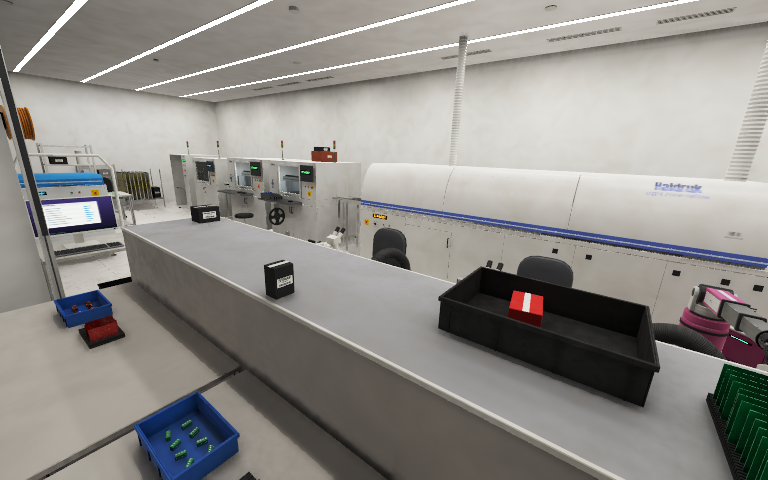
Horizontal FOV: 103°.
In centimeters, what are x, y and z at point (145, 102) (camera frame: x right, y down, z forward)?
(-711.6, -410.2, 923.9)

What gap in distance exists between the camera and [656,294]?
281.8cm

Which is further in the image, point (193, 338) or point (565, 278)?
point (565, 278)

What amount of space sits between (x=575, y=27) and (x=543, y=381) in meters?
4.623

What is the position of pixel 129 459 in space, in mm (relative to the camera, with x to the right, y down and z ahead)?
(-812, 701, 988)

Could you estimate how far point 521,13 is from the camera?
3.477m

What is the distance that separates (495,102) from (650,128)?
220.4 cm

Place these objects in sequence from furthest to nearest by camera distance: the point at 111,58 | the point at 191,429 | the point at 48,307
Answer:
the point at 111,58, the point at 48,307, the point at 191,429

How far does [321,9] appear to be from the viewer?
3.547 m

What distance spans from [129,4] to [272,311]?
458.8cm

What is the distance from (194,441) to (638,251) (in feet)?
11.537

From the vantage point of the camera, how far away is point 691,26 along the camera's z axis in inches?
143.87

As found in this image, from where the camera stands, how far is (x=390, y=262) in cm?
307.2

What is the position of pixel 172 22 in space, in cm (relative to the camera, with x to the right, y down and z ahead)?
(-277.2, -285.1, 405.9)

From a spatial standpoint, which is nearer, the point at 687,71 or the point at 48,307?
the point at 48,307

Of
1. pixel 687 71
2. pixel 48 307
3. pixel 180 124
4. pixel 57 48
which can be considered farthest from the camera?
pixel 180 124

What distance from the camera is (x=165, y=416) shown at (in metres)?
1.093

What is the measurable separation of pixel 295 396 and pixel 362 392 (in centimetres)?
40.3

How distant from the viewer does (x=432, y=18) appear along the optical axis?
12.071ft

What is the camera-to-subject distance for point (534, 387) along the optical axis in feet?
2.614

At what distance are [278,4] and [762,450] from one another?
4.573 metres

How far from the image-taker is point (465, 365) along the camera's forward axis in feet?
2.861
